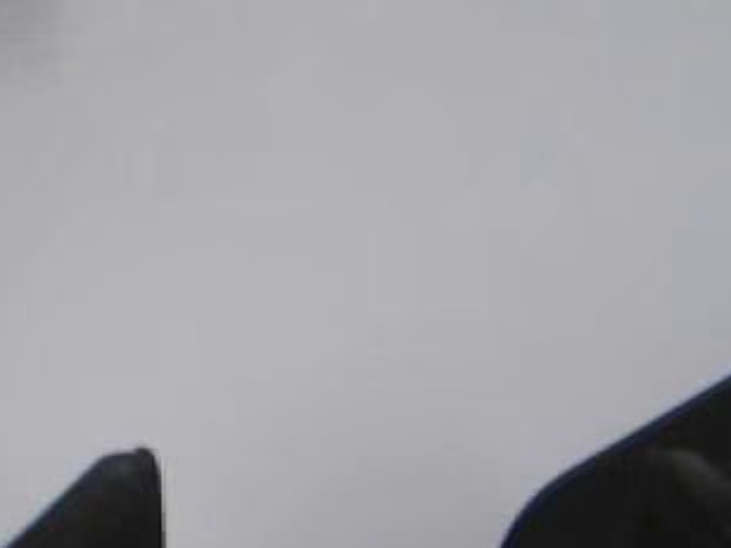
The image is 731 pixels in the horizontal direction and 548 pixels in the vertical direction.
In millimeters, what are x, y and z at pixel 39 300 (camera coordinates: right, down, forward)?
(-102, 8, 366)

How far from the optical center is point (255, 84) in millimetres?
399

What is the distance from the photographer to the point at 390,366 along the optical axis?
13.96 inches

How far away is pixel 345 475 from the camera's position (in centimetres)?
34.0

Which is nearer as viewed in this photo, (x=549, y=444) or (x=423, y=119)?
(x=549, y=444)

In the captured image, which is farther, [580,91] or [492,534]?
[580,91]

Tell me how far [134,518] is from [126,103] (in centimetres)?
30.8

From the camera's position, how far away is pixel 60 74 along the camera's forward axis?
0.40 m

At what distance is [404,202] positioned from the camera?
379 millimetres

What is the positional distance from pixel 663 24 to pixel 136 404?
221mm

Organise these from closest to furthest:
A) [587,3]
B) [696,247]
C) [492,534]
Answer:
[492,534]
[696,247]
[587,3]

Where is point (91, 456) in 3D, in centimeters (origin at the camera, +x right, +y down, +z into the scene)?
(-8.0, 5.3, 34.4)

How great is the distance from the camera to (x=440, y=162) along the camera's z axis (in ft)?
1.26

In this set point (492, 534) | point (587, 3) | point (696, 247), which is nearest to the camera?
point (492, 534)

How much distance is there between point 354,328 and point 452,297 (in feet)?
0.10

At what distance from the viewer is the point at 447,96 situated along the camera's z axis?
396 millimetres

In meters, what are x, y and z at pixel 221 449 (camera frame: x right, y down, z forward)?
(-0.042, 0.051, 0.344)

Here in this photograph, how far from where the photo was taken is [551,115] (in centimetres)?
39.2

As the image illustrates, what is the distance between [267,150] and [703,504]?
29.7 cm

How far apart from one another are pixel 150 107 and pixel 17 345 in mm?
93

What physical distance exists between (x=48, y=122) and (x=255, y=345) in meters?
0.11

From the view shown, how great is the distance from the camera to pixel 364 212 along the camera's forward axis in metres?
0.38
